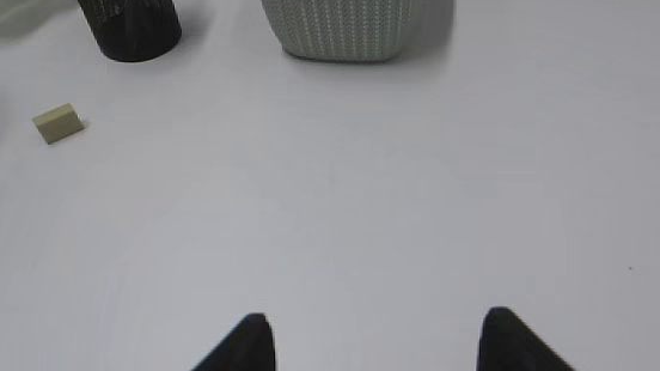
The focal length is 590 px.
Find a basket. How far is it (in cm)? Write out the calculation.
Pixel: (367, 25)
Edges: (267, 15), (419, 15)
Size in the image = 419 - 267 = 152 px
Actual size: about 13.0 cm
Depth = focal length * actual size / size in the image = 590 * 13.0 / 152 = 50.5 cm
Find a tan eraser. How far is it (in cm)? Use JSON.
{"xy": [56, 123], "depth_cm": 46.8}
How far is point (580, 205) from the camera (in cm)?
42.1
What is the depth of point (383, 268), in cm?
39.0
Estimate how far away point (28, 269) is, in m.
0.396
